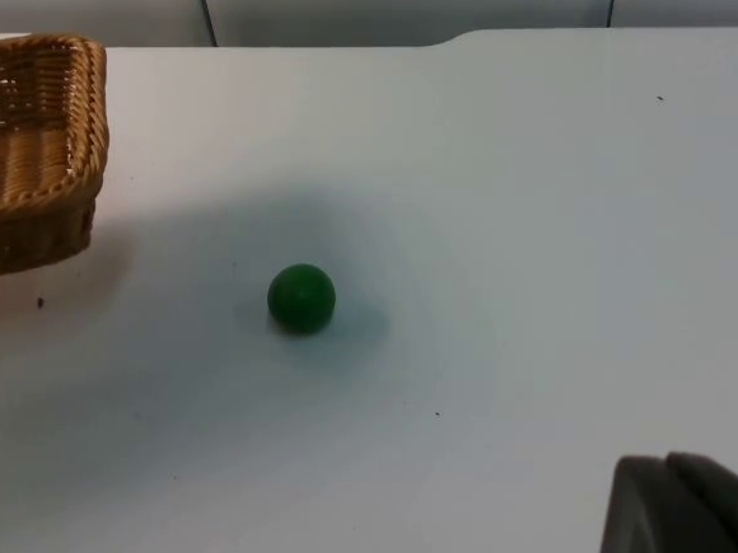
How much distance separates the camera from point (374, 137)?
[a] 65.4 centimetres [b] 44.4 centimetres [c] 30.2 centimetres
[a]
Looking at this photo, what's the depth of point (472, 66)?
[a] 40.5 centimetres [b] 22.8 centimetres [c] 12.8 centimetres [d] 71.8 centimetres
[d]
Measure point (472, 66) to point (40, 159), straight line.
[a] 38.2 centimetres [b] 75.6 centimetres
[a]
What distance separates point (40, 159) from the camera?
[a] 111.4 centimetres [b] 78.4 centimetres [c] 55.2 centimetres [d] 158.2 centimetres
[c]
Say the depth of point (19, 493).
[a] 23.1 centimetres [b] 44.2 centimetres
[b]
Straight-line distance, point (559, 523) to point (374, 137)?
[a] 58.2 centimetres [b] 36.1 centimetres [c] 93.8 centimetres
[b]
